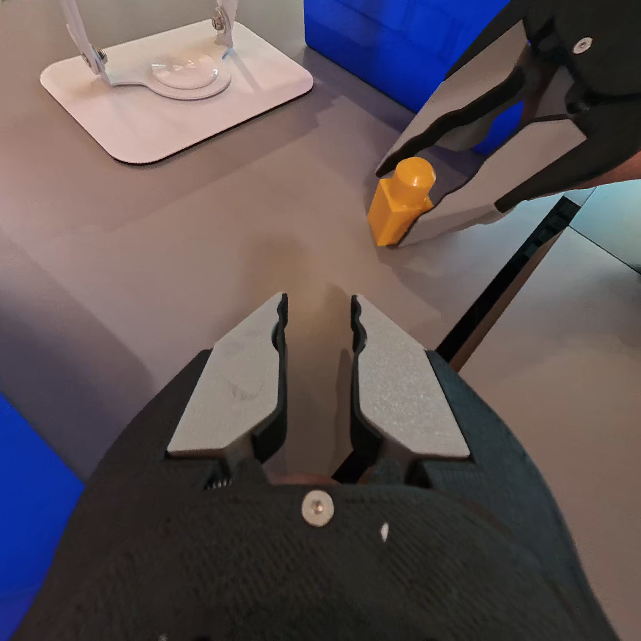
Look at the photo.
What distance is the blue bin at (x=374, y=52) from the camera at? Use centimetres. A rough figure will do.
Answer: 28
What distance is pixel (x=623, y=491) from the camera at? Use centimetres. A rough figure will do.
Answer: 17
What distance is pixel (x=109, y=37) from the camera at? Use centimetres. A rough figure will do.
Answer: 29
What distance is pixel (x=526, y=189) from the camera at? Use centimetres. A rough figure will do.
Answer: 14
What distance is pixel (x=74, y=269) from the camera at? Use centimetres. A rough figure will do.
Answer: 18
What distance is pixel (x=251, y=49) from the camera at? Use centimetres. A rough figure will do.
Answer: 31
